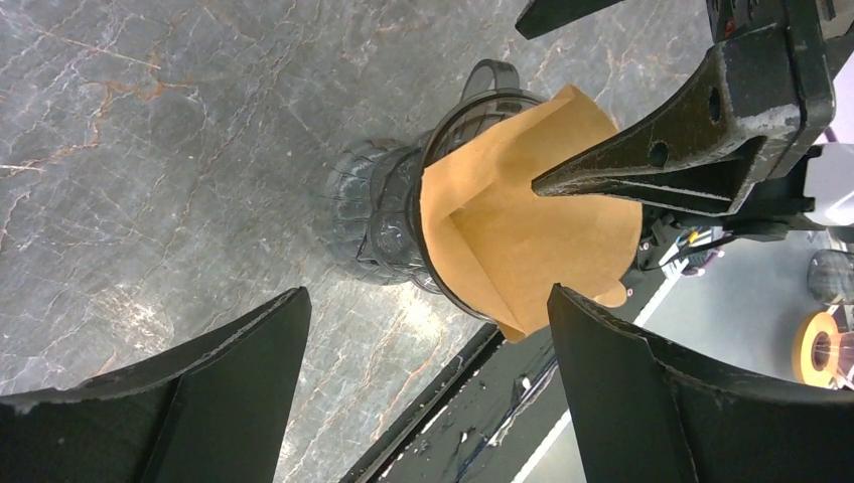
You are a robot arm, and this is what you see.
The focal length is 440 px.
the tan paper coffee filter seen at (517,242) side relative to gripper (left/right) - Right
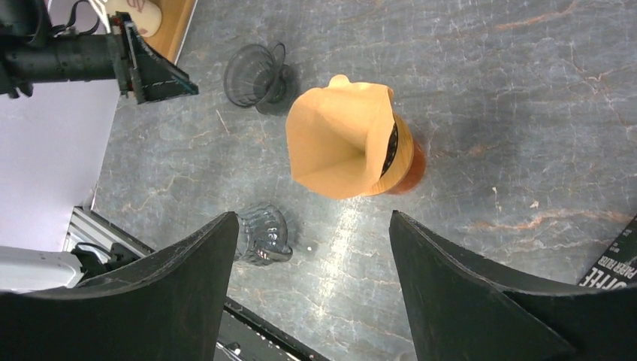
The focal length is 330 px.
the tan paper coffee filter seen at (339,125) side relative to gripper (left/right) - Right
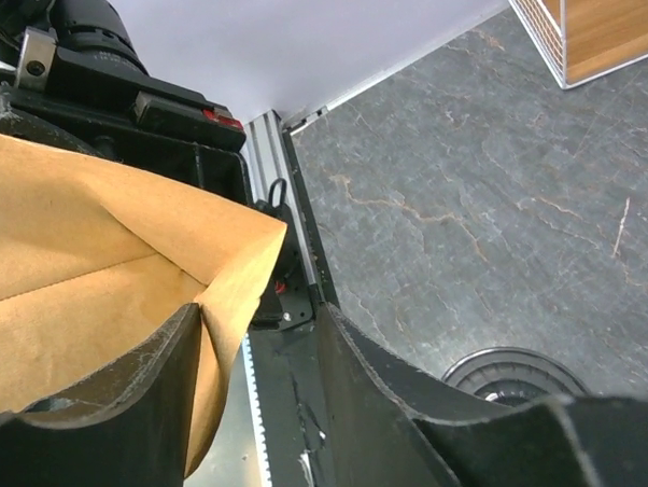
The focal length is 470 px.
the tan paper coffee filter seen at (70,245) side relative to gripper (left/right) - Left
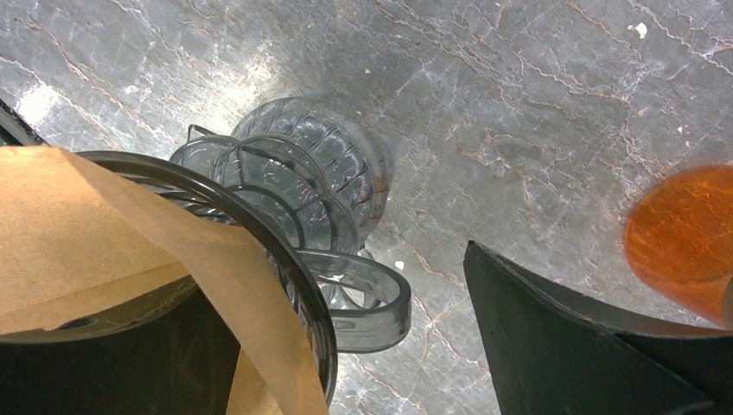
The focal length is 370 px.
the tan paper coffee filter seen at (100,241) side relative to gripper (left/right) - Left
